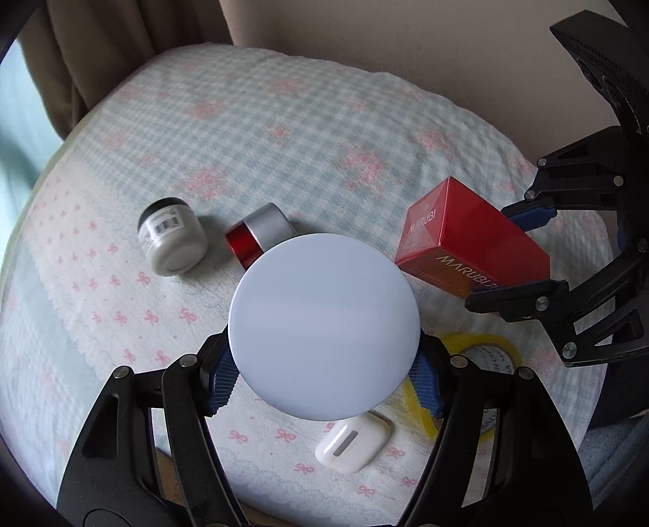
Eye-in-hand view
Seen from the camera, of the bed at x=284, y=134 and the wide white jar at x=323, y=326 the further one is the bed.
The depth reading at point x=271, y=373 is 7.7 cm.
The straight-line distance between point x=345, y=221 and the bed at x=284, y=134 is 11.8 cm.
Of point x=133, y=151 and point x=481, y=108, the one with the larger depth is point x=481, y=108.
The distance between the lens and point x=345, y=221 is 21.5 cm.
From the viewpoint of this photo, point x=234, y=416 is 16.0 cm away.
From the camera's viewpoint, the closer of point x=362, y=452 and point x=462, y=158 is point x=362, y=452.
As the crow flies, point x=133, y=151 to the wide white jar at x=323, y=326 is 33.2 cm.
